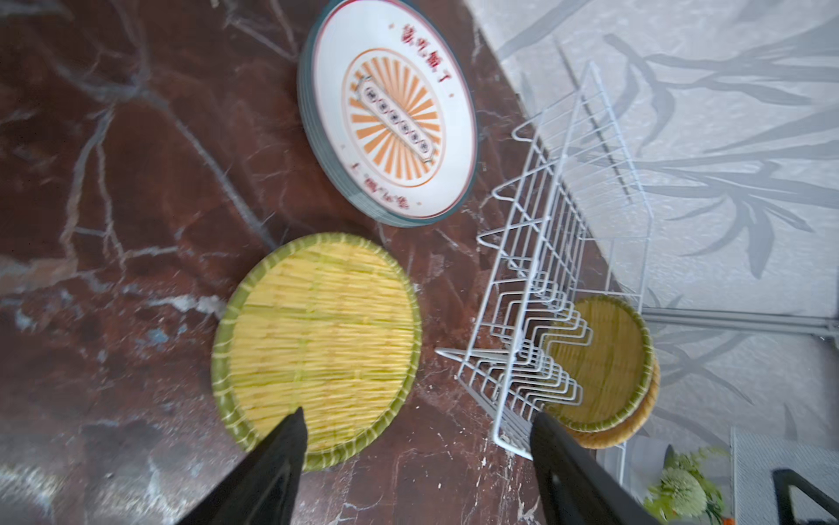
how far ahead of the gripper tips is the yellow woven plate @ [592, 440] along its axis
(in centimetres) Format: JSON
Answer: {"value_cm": 17.2}
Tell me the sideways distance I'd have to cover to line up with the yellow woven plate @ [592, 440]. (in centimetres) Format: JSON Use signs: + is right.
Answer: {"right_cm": 21.9}
